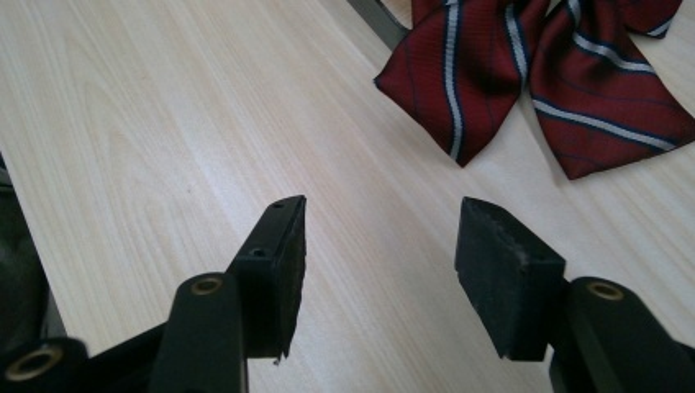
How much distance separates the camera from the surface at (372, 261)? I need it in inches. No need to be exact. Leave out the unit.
7
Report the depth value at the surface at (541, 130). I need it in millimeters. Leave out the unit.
173
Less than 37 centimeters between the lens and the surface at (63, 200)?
yes
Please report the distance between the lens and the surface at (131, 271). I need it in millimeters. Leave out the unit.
191
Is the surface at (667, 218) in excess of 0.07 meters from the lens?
yes
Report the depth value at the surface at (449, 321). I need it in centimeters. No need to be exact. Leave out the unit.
16
